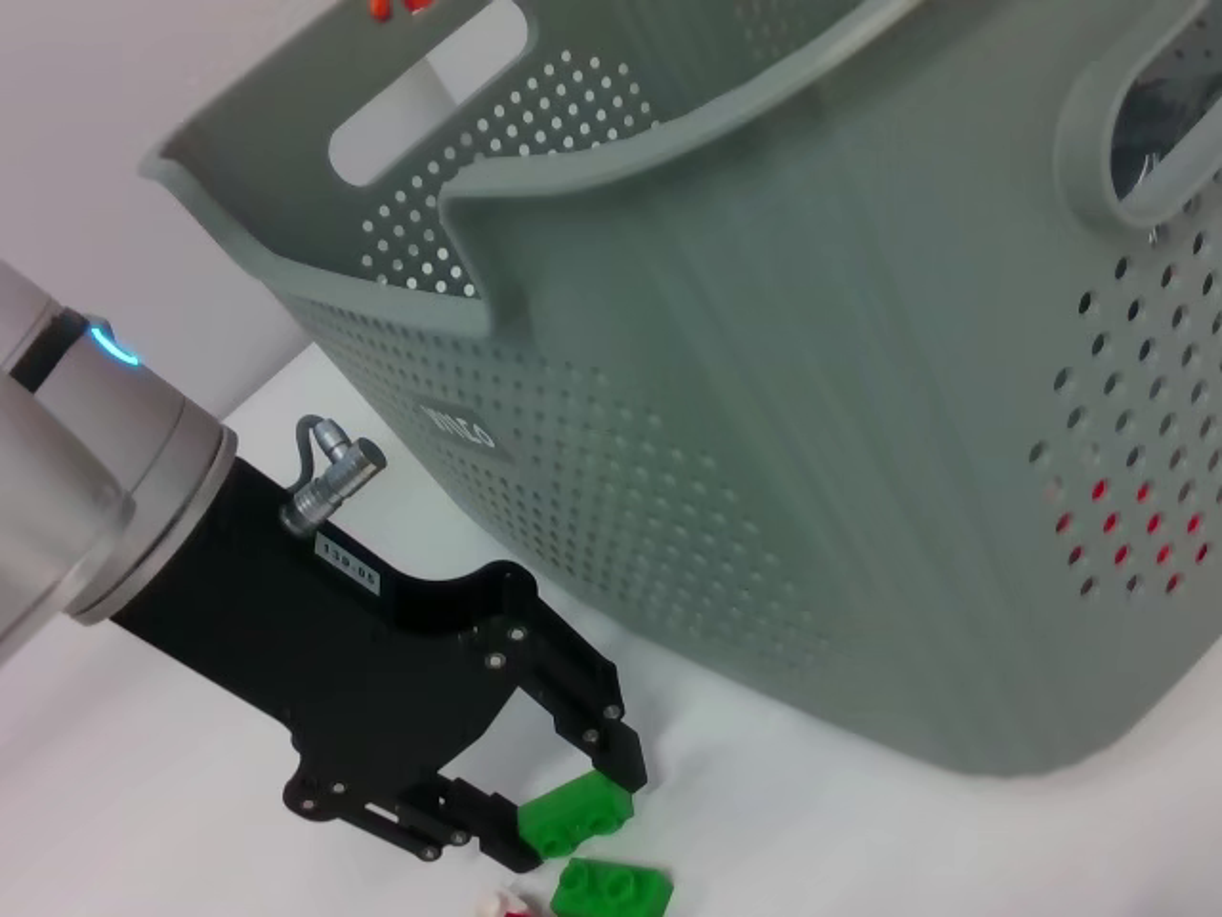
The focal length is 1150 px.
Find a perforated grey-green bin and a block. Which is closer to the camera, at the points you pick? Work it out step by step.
Perforated grey-green bin: at (825, 371), depth ≈ 20.1 cm
Block: at (587, 807), depth ≈ 34.3 cm
Compare the depths: 20.1 < 34.3
Answer: perforated grey-green bin
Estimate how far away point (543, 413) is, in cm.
28.3
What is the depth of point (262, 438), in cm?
70.3
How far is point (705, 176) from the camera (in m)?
0.175
